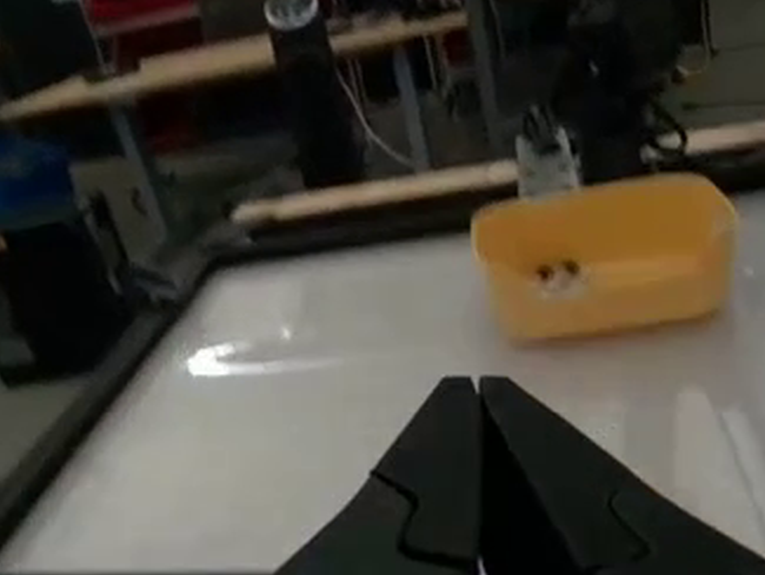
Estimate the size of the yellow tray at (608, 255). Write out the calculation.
Real size ≈ 14.2 cm
Edges: (488, 279), (732, 237)
Apparent size = √((732 − 488)² + (279 − 237)²) = 248 px
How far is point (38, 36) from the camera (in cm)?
393.7
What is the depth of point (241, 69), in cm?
282.8
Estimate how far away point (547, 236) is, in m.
0.523
